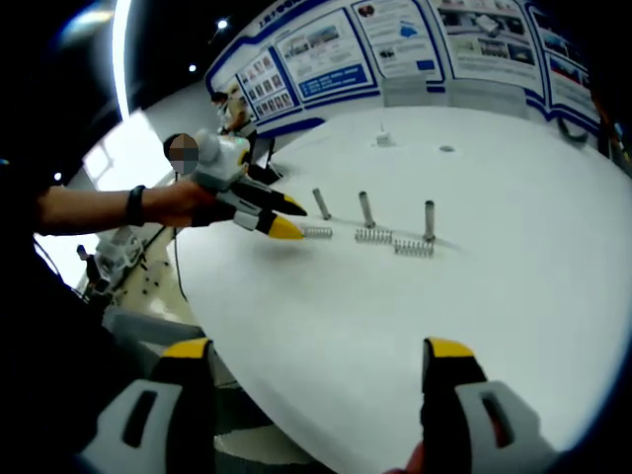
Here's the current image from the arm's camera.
Prompt: How far apart are pixel (356, 207) and the pins at pixel (365, 209) in real space, point to point?
Response: About 6.8 cm apart.

Prompt: Depth check: which is nearer the camera, pixel (351, 342) or the pins at pixel (365, 209)?
Response: It looks like pixel (351, 342) is nearer.

Prompt: Can you tell how far pixel (355, 359) is from the camera?
Response: Somewhere near 17.7 cm.

Prompt: How far off is pixel (360, 287) from whoever took this picture?
Response: Estimated at 23.5 cm.

Prompt: distance from camera to pixel (356, 207)?
Response: Looks like 34.5 cm.

